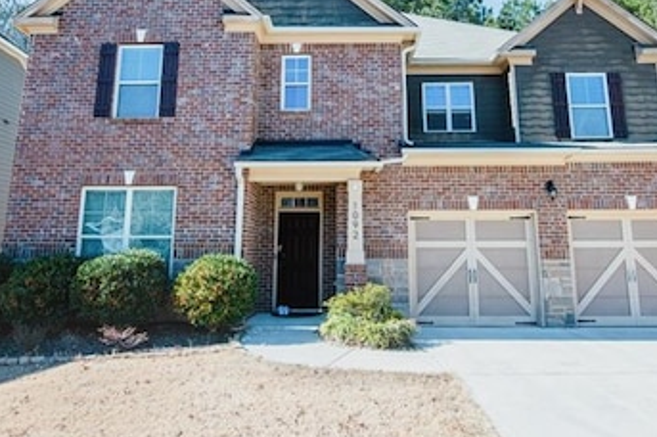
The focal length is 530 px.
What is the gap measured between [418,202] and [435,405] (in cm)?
574

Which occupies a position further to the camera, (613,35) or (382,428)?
(613,35)

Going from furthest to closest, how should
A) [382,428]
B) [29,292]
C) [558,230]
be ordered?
[558,230] → [29,292] → [382,428]

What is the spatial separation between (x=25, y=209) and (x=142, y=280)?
3625mm

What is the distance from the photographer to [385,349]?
28.6ft

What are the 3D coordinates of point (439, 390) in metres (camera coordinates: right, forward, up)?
(1.30, 6.55, -1.95)

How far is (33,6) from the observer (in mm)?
11106

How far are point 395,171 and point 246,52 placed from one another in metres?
4.11

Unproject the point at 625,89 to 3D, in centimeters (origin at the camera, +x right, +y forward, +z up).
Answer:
(731, 1269, 322)

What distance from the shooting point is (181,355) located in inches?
328

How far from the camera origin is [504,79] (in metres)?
13.4

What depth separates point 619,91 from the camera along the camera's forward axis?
1266 cm

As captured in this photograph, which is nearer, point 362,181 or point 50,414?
point 50,414

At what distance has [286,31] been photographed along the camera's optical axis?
39.1 ft

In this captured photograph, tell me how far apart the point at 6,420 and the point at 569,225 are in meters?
10.2

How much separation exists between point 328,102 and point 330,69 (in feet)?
2.61

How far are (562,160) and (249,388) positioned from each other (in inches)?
313

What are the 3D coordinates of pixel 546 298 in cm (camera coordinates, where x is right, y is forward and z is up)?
(441, 1103, -153)

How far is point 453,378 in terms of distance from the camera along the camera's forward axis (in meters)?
7.06

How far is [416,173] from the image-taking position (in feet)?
36.8

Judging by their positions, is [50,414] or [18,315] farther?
[18,315]

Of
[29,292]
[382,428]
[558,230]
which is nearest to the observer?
[382,428]

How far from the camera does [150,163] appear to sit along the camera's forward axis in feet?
36.0
